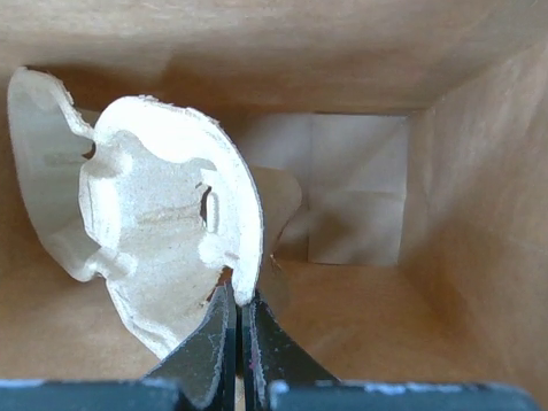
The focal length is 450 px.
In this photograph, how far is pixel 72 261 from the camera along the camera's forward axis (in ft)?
0.748

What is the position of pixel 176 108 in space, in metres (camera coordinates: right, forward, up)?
(-0.029, 0.133, 0.028)

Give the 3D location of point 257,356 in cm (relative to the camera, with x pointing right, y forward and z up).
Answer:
(-0.3, 8.6, -3.0)

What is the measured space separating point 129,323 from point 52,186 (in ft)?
0.358

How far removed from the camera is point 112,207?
18.4cm

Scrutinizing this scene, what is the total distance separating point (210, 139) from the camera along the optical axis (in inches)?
4.84

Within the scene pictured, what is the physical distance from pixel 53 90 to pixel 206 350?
0.156 m

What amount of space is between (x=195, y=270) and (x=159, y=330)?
0.032 m

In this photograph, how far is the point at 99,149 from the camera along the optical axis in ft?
0.600

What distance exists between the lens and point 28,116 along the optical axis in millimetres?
221

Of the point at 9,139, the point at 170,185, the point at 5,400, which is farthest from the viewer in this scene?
the point at 9,139

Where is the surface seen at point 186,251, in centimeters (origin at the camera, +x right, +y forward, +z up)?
(-3.9, 19.7, -2.1)

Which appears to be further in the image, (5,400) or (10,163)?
(10,163)

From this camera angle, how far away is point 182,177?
0.618 feet

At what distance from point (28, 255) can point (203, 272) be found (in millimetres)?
129

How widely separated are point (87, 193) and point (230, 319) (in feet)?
0.372

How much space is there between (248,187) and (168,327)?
0.084m

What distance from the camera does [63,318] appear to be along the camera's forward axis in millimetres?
218

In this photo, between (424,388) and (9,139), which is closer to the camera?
(424,388)

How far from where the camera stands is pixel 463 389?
0.111ft

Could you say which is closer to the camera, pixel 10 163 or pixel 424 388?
pixel 424 388

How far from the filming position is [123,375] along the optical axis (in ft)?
0.605

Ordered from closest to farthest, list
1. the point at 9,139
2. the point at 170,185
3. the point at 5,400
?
1. the point at 5,400
2. the point at 170,185
3. the point at 9,139
